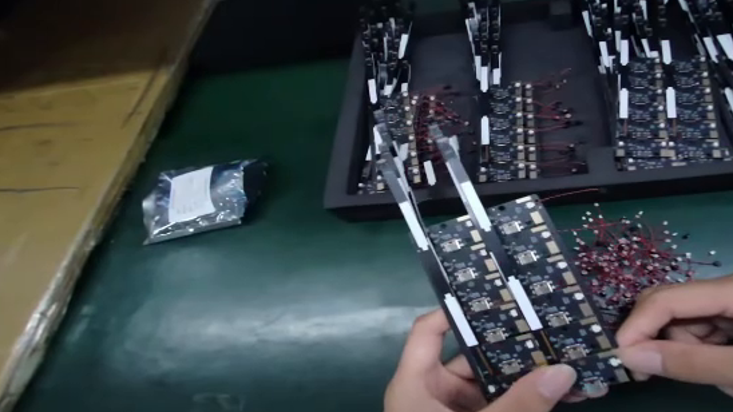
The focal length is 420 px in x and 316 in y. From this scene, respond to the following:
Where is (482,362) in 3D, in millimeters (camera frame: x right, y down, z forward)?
(62, 111, 220)

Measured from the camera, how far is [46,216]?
0.515m

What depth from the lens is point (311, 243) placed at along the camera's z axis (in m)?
0.383

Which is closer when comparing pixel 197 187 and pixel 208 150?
pixel 197 187

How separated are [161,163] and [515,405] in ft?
1.528

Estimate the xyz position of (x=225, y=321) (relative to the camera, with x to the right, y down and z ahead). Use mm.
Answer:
(-102, 120, 381)

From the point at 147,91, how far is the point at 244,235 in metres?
0.287

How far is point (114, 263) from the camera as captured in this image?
1.551ft

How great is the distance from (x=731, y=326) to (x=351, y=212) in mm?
275

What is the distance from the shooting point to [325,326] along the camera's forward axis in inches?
13.38

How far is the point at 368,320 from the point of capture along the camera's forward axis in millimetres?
326

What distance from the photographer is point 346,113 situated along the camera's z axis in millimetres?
391

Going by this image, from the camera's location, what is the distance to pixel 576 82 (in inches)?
13.08

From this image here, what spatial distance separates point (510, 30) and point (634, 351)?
397 mm

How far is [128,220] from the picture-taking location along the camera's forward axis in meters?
0.493

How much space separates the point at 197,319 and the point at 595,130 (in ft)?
1.247

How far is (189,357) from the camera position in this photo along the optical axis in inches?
14.98

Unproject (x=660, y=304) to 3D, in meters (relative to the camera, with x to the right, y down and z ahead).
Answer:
(0.143, 0.066, 0.177)

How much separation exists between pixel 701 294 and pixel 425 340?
0.146 metres
